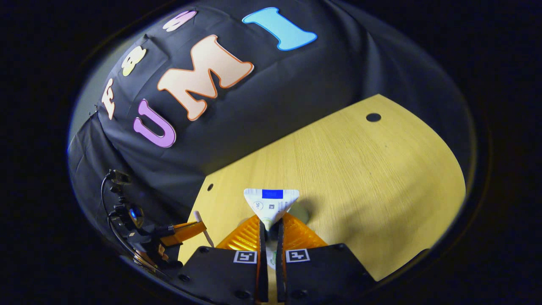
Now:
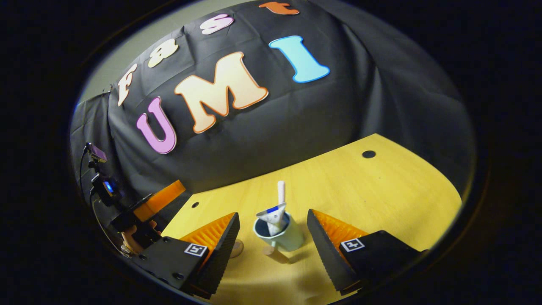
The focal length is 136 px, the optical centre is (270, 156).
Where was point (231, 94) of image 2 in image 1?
[215, 75]
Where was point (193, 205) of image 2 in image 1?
[208, 187]
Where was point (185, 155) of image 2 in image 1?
[188, 143]
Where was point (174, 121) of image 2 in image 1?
[167, 115]
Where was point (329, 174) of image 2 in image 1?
[333, 142]
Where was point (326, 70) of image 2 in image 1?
[312, 35]
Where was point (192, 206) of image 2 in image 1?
[208, 189]
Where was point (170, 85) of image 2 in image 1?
[152, 84]
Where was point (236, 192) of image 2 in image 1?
[245, 168]
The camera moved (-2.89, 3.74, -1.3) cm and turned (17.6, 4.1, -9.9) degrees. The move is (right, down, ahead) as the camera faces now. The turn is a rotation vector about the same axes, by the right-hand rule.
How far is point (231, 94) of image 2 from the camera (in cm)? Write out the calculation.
Match in image 1: (215, 75)
Lens distortion: too large to triangulate
Depth ~ 48.8 cm
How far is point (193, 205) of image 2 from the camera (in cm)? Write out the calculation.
Match in image 1: (208, 187)
Lens distortion: too large to triangulate
Depth ~ 64.0 cm
